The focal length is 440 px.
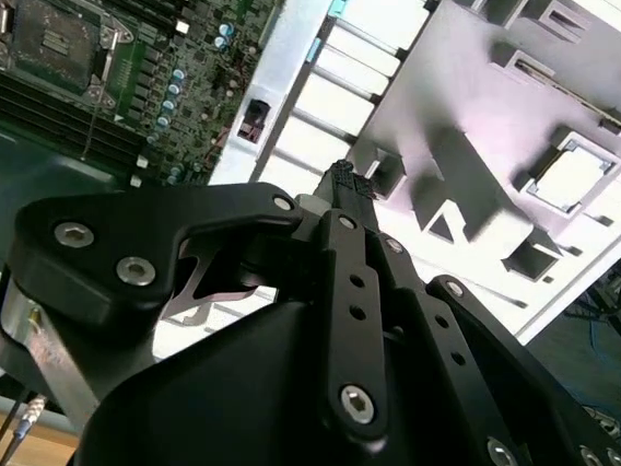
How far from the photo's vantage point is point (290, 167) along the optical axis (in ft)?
1.282

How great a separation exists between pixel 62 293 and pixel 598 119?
40.6 cm

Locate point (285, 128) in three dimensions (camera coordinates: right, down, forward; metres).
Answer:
(-0.021, -0.090, 0.370)

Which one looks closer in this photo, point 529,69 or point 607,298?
point 529,69

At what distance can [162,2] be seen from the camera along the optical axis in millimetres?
299

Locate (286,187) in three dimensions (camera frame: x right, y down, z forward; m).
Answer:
(-0.022, -0.042, 0.402)

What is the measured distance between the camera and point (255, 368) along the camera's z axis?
7.1 cm

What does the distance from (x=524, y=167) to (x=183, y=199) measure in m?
0.356

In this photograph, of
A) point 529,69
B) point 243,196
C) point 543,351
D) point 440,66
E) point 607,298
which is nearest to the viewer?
point 243,196

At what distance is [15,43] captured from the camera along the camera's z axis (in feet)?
1.033

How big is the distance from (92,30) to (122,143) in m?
0.088

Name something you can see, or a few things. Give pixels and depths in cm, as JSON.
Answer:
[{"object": "cpu socket", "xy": [54, 33], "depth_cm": 31.2}]

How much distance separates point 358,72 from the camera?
34.3 cm

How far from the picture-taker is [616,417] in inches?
74.84

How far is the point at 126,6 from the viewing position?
0.990 ft

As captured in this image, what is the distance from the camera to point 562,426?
8.3 cm

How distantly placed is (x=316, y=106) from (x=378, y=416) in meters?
0.324

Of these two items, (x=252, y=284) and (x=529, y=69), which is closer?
(x=252, y=284)
